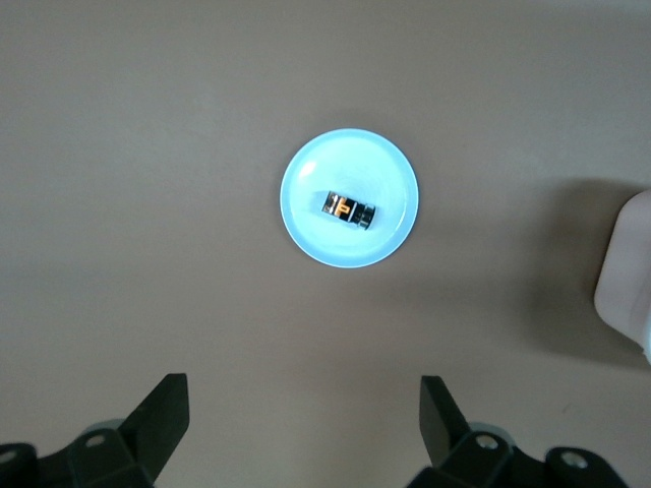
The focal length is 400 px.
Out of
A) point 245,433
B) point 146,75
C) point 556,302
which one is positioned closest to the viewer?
point 146,75

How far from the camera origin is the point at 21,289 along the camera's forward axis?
583mm

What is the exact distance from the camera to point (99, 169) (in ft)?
1.806

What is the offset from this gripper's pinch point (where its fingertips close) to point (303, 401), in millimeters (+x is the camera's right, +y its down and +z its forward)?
(-28, 171, 434)

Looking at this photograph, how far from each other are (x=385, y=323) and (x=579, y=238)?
297mm

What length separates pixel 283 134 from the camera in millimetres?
536

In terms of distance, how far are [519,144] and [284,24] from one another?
0.351 meters

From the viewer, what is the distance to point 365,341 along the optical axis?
580 millimetres

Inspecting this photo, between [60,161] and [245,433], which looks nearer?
[60,161]

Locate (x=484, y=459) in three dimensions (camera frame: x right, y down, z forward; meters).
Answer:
(0.039, 0.053, 0.098)

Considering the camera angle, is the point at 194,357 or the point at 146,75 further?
the point at 194,357

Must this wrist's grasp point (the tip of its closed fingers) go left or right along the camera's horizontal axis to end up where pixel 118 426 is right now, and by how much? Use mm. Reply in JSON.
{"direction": "left", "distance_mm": 52}

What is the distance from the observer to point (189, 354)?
0.592m

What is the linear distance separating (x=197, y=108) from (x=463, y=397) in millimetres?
565

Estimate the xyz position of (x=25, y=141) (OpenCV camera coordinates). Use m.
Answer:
(-0.424, -0.149, 0.547)

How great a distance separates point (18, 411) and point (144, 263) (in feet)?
1.061

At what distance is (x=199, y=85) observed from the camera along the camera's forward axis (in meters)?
0.528

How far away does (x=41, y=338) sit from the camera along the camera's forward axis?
594mm

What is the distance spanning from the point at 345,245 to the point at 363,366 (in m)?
0.185

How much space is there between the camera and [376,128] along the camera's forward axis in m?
0.531

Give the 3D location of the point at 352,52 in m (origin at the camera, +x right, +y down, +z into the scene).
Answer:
(0.031, -0.258, 0.516)

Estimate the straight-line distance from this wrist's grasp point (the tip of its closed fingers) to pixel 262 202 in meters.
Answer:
0.415

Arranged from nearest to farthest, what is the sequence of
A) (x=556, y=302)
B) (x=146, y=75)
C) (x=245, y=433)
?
(x=146, y=75), (x=556, y=302), (x=245, y=433)

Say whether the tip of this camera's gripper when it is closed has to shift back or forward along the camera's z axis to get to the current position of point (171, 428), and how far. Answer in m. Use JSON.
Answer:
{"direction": "back", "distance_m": 0.029}

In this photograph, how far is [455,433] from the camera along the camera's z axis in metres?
0.115

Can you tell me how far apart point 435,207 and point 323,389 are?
315 millimetres
